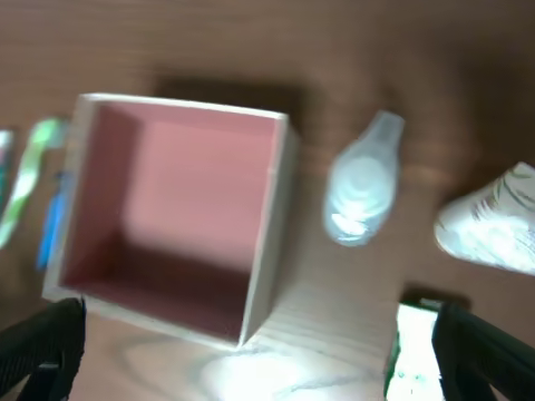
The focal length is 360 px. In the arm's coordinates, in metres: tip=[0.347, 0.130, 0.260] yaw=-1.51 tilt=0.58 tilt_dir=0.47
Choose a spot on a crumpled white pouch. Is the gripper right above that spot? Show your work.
Crumpled white pouch: at (528, 227)
Spot straight below the gripper: (327, 260)
Gap right in the image: about 0.105 m
Gap up in the image: about 0.029 m
Image right, in the arm's axes = (cos(yaw), sin(yaw)) = (cos(-1.51), sin(-1.51)) = (0.061, -0.998)
Image up, in the arm's axes = (-sin(yaw), cos(yaw)) = (0.998, 0.061)
Move = gap right * image right + gap up * image up = 0.105 * (0.061, -0.998) + 0.029 * (0.998, 0.061) = (0.035, -0.103) m
Goal = tip + move = (0.347, 0.130) + (0.035, -0.103) = (0.382, 0.027) m
Length of the move = sqrt(0.035^2 + (-0.103)^2) = 0.109 m
Lined up (within 0.02 m)? 0.109 >= 0.02, so no
